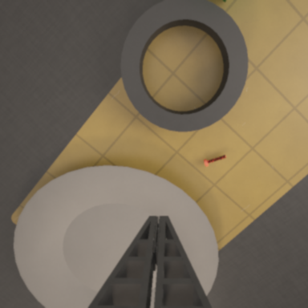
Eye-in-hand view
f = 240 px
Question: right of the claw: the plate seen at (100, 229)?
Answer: no

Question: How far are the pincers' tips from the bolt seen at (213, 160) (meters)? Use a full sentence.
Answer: The bolt seen at (213, 160) sits 0.102 meters from the gripper's fingertips.

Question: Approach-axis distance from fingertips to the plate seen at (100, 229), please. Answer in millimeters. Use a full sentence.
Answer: Only counting the approach direction, the plate seen at (100, 229) is forward of the fingertip plane by 86 millimeters.

